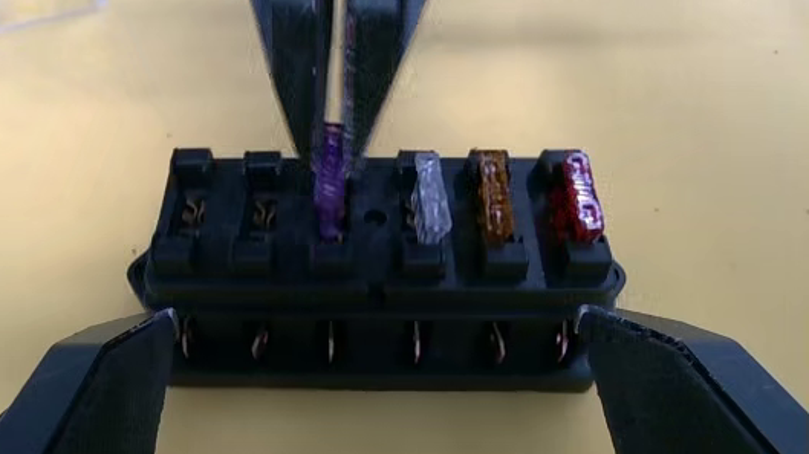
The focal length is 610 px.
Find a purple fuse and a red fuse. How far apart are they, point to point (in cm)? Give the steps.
Purple fuse: pixel (331, 185), depth ≈ 11.9 cm
Red fuse: pixel (575, 208), depth ≈ 11.8 cm
Difference across the image ≈ 4.8 cm
Depth difference = 11.9 − 11.8 = 0.1 cm
Straight-line distance = √(difference across the image² + depth difference²) = √(4.8² + 0.1²) = 4.8 cm
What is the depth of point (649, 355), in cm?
8.0
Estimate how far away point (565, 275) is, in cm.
11.6
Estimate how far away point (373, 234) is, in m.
0.125
